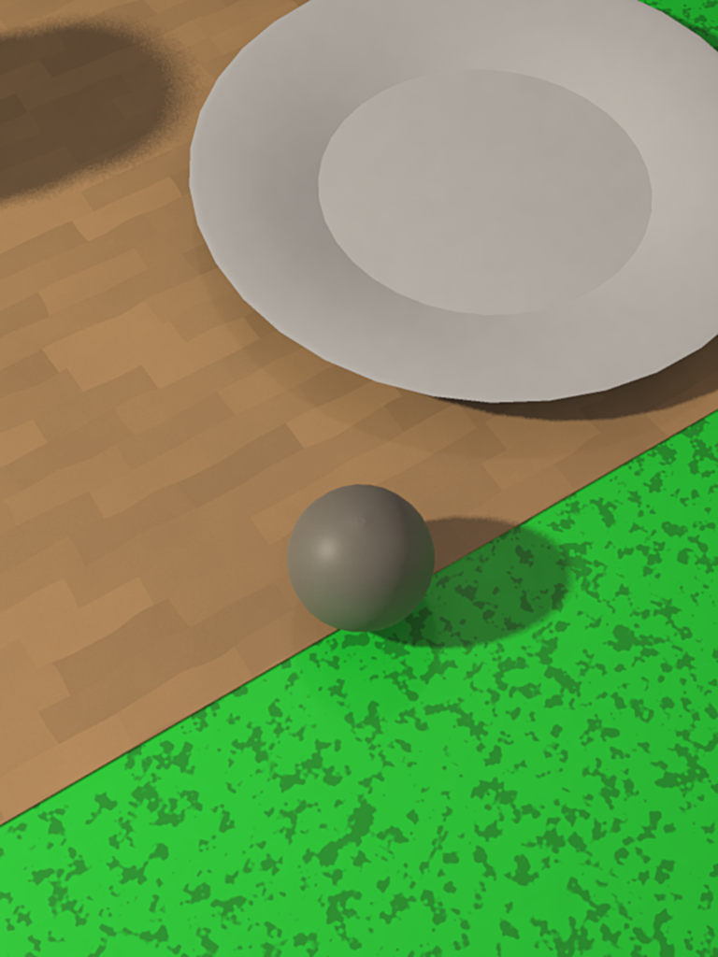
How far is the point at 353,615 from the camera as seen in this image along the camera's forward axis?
37.7 centimetres

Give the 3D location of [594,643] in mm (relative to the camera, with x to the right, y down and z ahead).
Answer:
(70, 49, 403)

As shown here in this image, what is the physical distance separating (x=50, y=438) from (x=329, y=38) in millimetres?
198

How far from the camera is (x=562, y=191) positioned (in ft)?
1.615

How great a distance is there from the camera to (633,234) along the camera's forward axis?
482 mm

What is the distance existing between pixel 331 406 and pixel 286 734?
0.114m

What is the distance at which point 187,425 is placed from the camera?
1.449ft

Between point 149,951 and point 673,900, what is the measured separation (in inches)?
5.51

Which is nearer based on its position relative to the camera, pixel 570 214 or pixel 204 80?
pixel 570 214

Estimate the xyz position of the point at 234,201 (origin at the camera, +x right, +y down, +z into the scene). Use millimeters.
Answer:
(-44, -97, 475)

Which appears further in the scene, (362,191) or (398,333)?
(362,191)

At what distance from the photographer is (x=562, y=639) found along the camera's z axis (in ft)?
1.323

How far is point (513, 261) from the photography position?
475mm

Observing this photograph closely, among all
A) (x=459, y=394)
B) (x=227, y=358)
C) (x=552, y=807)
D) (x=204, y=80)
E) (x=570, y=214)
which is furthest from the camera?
(x=204, y=80)

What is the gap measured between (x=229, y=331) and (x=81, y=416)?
0.192 feet

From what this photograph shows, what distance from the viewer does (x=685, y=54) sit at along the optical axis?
1.689 ft

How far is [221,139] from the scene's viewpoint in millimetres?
489
